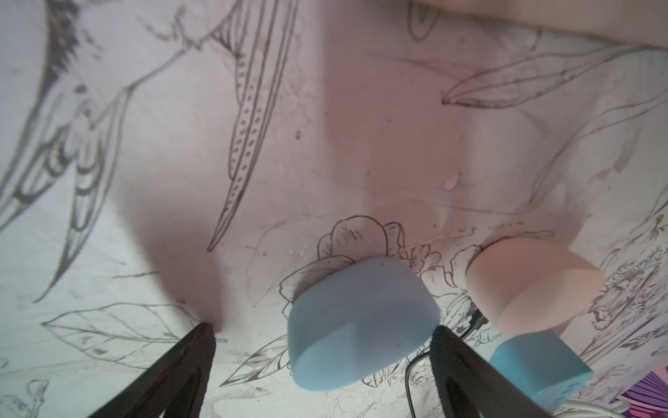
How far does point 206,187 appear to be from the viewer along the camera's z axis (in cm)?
6.9

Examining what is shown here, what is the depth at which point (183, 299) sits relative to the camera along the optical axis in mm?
87

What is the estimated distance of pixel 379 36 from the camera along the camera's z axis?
0.198 ft

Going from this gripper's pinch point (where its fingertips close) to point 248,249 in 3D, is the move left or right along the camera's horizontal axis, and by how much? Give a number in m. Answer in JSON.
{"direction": "left", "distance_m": 0.026}

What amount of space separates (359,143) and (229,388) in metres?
0.133

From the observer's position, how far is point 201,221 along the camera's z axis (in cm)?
7.4

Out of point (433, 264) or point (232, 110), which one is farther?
point (433, 264)

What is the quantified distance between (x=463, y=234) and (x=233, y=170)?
100mm

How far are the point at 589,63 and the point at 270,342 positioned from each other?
157 mm

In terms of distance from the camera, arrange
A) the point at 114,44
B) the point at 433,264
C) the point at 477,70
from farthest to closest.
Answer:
1. the point at 433,264
2. the point at 477,70
3. the point at 114,44

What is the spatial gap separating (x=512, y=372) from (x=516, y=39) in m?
0.205

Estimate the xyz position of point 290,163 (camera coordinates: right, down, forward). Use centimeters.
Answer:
(-1.0, -1.2, 7.2)

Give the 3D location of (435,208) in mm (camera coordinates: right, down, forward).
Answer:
(45, 1, 94)

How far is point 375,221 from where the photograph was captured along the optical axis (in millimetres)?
90

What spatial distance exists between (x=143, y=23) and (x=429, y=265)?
4.91 inches

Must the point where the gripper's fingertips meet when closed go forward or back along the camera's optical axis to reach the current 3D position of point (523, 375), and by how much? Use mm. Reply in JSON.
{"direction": "forward", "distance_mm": 67}

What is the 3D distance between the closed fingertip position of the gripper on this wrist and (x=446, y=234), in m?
0.067

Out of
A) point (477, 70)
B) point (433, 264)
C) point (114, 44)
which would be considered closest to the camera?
point (114, 44)

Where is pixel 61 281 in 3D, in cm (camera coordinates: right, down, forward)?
(-8.2, 2.3, 7.4)

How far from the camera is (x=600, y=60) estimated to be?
0.256 ft

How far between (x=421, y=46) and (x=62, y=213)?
107 mm

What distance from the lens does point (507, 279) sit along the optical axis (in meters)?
0.098

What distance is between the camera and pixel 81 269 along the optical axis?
7.3 centimetres

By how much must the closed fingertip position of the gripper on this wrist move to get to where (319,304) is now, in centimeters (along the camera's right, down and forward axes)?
(-0.1, -1.6, -1.0)

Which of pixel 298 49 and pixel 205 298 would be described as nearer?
pixel 298 49

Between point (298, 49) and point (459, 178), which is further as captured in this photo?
point (459, 178)

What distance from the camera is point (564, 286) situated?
9.9 centimetres
